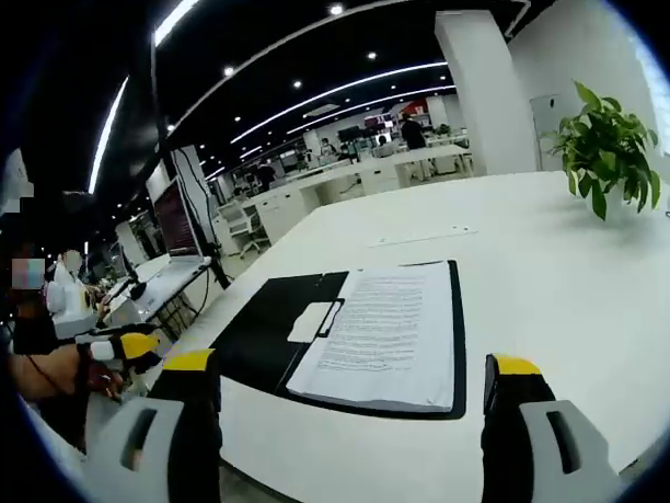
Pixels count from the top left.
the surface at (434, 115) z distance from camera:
537.0 centimeters
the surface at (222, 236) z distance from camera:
340.0 centimeters
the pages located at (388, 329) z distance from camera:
31.7 centimeters
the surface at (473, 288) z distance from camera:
33.4 centimeters
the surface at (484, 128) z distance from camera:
192.3 centimeters
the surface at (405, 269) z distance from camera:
44.5 centimeters
